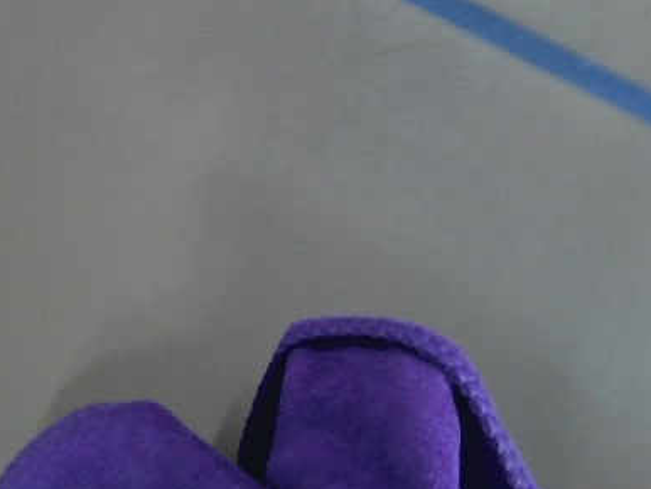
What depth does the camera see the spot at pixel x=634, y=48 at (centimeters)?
26.6
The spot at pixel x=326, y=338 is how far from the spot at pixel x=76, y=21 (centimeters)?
13.2
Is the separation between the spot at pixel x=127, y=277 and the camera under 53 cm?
yes
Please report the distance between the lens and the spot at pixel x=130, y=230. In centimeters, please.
23.4
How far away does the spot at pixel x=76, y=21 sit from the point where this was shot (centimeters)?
24.4
